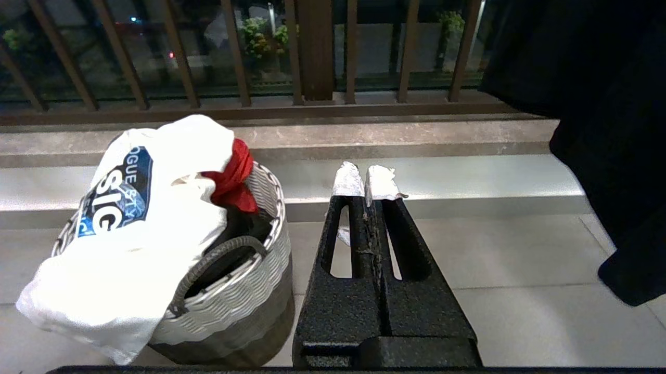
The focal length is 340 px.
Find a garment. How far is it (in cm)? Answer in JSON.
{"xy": [98, 294], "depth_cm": 43.3}
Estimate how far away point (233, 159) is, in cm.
57.5
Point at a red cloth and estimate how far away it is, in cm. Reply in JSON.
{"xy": [232, 192], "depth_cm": 62.5}
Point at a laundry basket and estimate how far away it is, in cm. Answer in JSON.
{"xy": [225, 326], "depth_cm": 50.3}
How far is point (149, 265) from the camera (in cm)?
46.0
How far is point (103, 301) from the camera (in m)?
0.429
